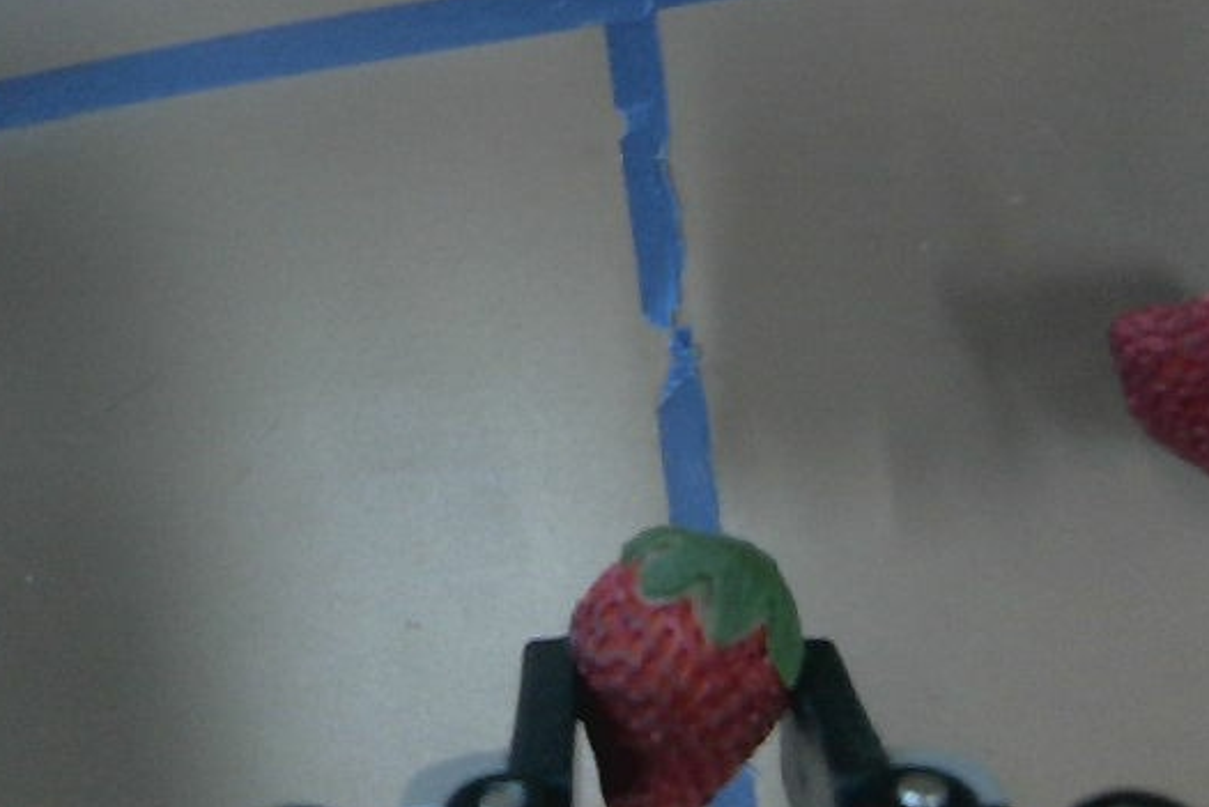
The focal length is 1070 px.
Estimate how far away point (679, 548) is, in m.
0.151
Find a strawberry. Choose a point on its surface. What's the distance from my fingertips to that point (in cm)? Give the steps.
Where the fingertips would meet: at (679, 708), depth ≈ 16.0 cm
Strawberry: at (683, 635), depth ≈ 13.7 cm
Ahead = object depth - fingertip depth = 13.7 - 16.0 = -2.3 cm
Right of the fingertips ≈ -0.1 cm
Down from the fingertips ≈ -1.8 cm
Total distance = √(ahead² + right² + down²) = √((-2.3)² + (-0.1)² + (-1.8)²) = 2.9 cm
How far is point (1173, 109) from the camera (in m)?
0.182
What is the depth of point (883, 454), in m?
0.197
